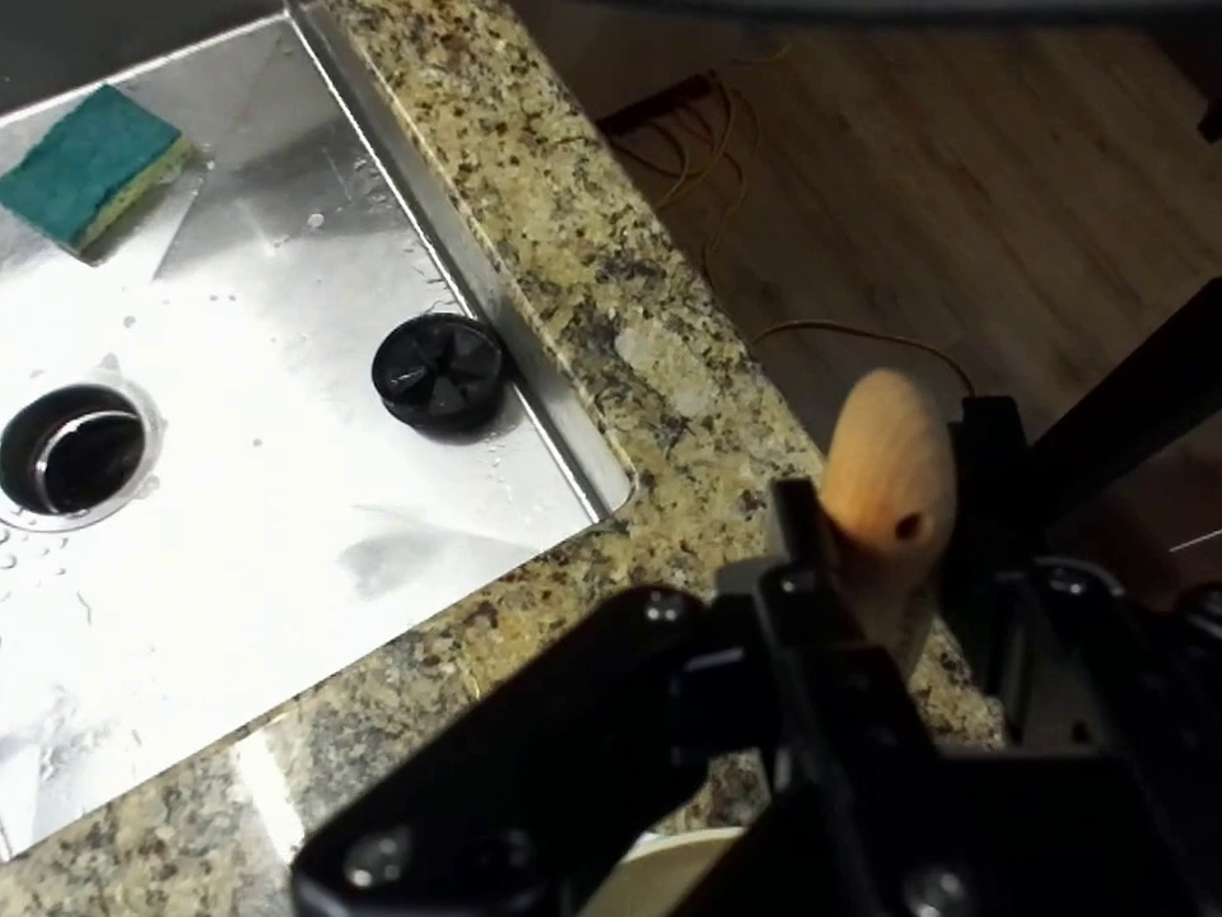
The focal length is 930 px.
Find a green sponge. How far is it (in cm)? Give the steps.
Location: (93, 167)
Edges: (33, 228), (153, 113)
Span in the image = √((153 − 33)² + (228 − 113)²) = 166 px
Real span ≈ 11.4 cm
Depth = focal length × real span ÷ span in the image = 930 × 11.4 ÷ 166 = 63.9 cm
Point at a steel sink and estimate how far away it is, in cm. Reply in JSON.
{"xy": [255, 511], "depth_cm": 60.3}
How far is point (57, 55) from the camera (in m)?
0.656
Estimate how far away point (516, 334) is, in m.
0.566
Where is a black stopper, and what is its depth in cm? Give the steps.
Location: (438, 372)
Edges: (379, 347), (502, 397)
Span in the image = √((502 − 379)² + (397 − 347)²) = 133 px
Real span ≈ 8.9 cm
Depth = focal length × real span ÷ span in the image = 930 × 8.9 ÷ 133 = 62.2 cm
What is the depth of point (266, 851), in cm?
39.3
